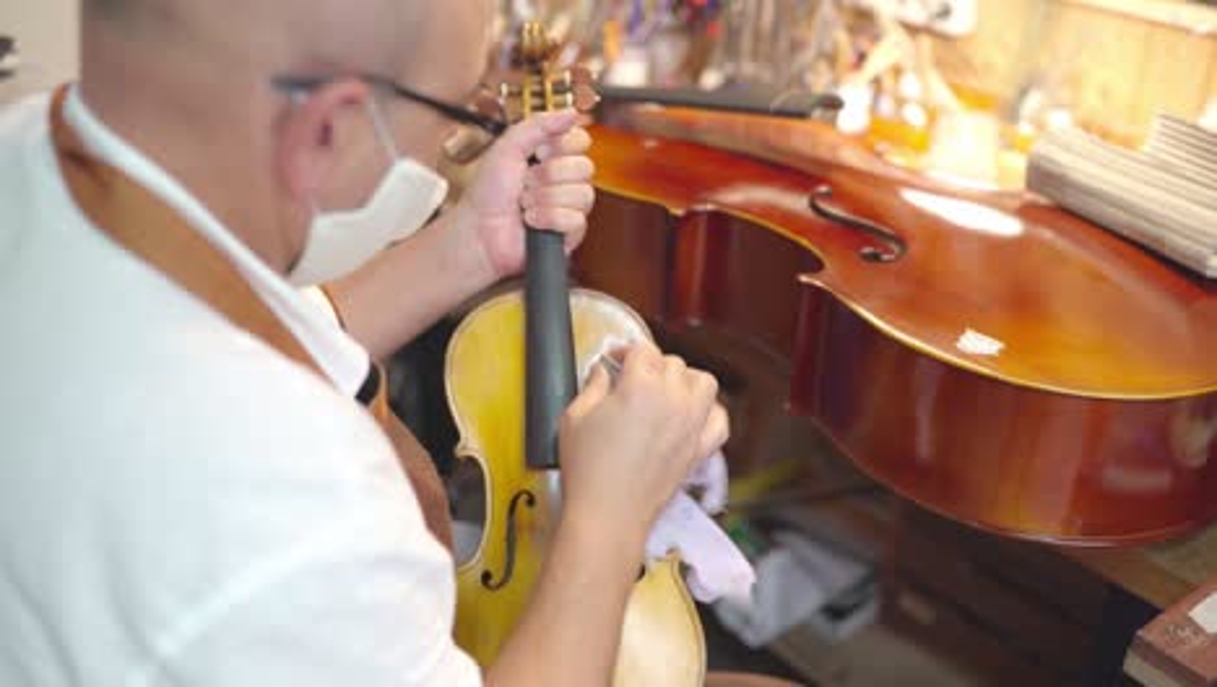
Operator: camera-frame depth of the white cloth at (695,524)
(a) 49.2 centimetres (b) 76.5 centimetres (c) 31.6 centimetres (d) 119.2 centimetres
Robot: (d)
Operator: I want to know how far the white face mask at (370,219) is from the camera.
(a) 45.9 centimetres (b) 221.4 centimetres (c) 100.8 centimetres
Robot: (c)
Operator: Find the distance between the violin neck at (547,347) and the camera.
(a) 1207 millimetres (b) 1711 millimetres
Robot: (a)
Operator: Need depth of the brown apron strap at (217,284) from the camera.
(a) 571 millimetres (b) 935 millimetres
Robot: (b)
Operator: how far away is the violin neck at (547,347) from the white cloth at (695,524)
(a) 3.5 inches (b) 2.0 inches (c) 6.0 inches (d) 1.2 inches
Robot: (c)
